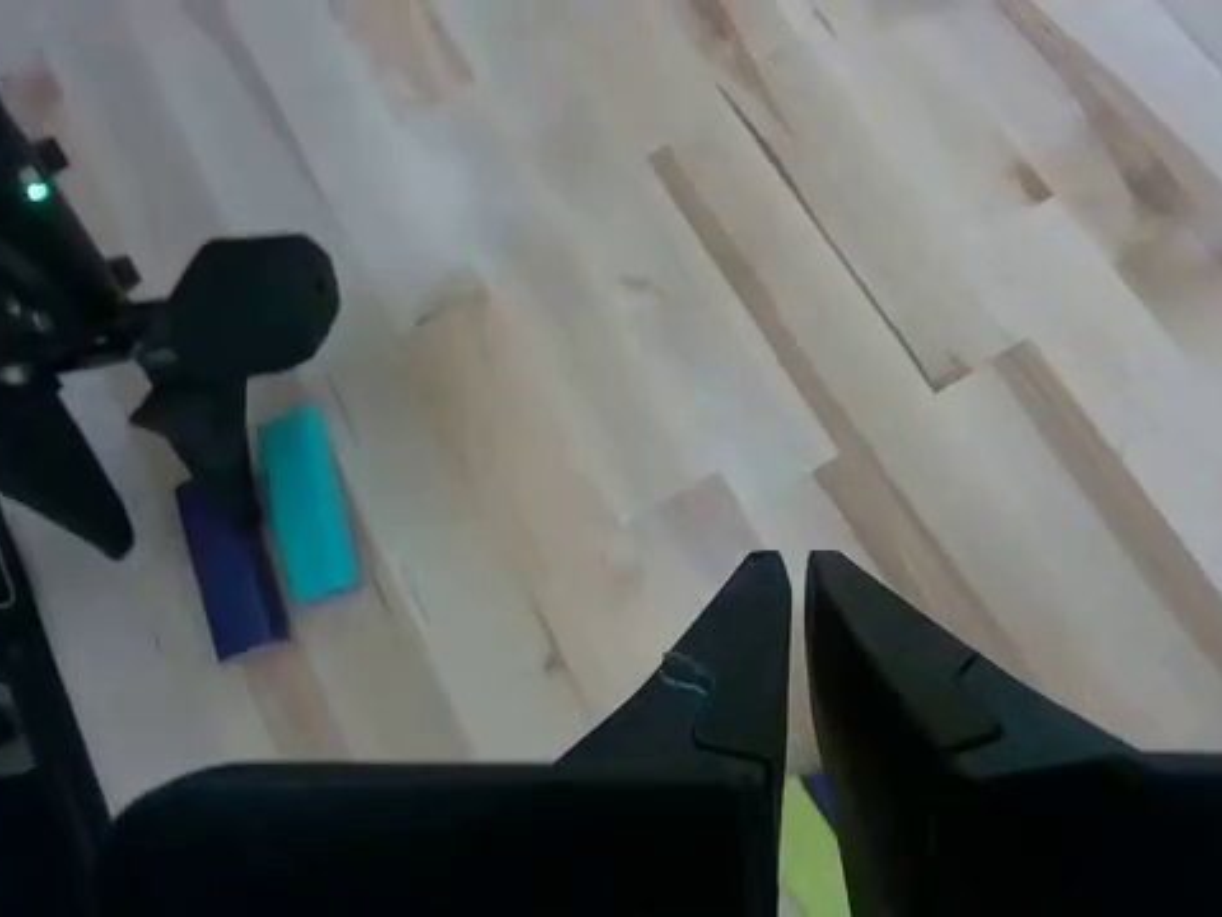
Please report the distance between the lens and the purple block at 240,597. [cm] I'd say 32.0 cm.
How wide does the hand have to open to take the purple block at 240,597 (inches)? Around 1.1 in, I'd say.
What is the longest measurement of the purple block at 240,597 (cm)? It measures roughly 5.7 cm.
